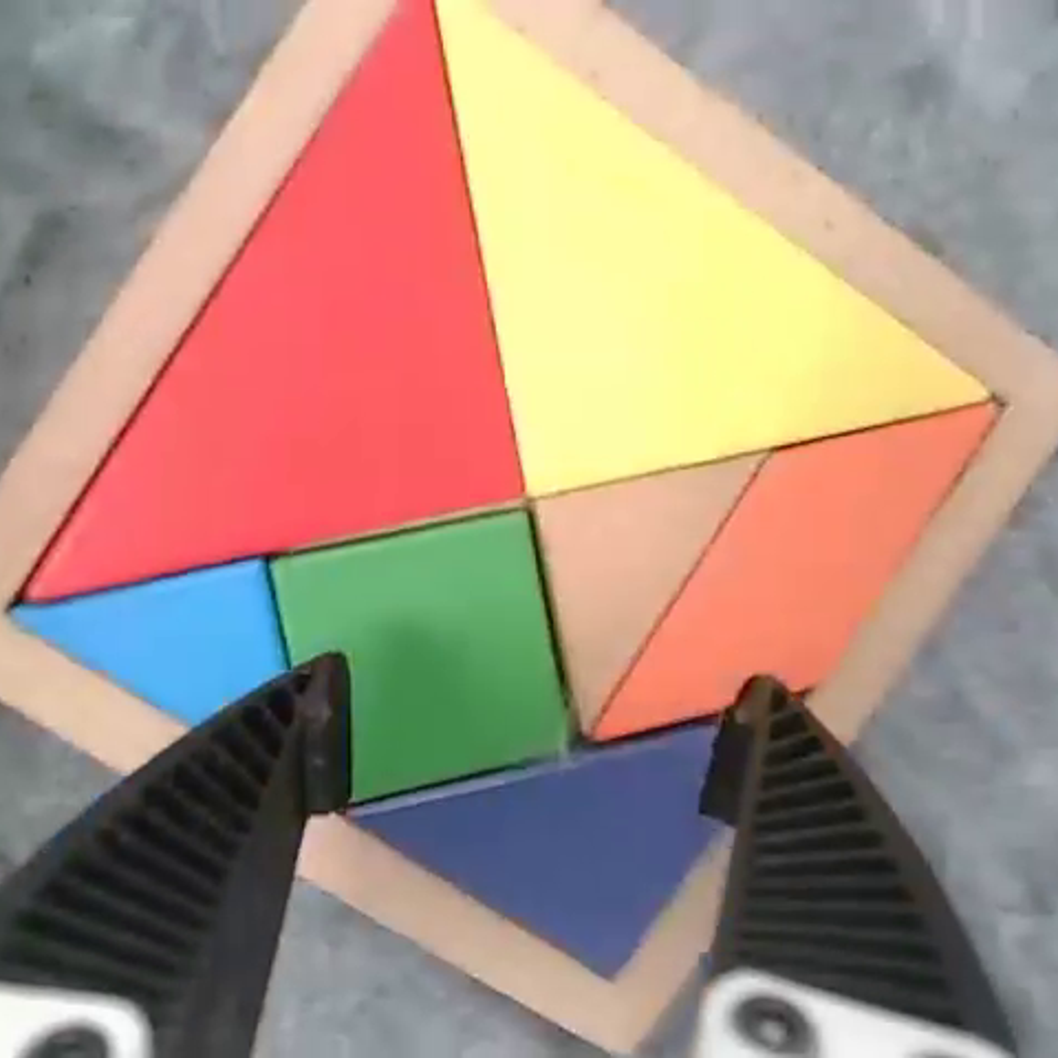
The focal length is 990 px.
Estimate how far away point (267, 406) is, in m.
0.136
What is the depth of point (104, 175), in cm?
13.7
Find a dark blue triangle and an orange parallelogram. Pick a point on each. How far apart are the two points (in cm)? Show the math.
Dark blue triangle: pixel (578, 849), depth ≈ 14.5 cm
Orange parallelogram: pixel (818, 554), depth ≈ 14.3 cm
Offset across the image ≈ 5.5 cm
Depth offset = 14.5 − 14.3 = 0.2 cm
Distance = √(offset across the image² + depth offset²) = √(5.5² + 0.2²) = 5.5 cm
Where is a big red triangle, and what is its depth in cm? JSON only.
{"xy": [331, 373], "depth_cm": 13.7}
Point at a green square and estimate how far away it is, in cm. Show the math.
Pixel: (422, 638)
Opposite edges: (395, 535), (451, 779)
Span in the image = √((451 − 395)² + (779 − 535)²) = 250 px
Real span ≈ 3.6 cm
Depth = focal length × real span / span in the image = 990 × 3.6 / 250 = 14.3 cm
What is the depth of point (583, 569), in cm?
14.1
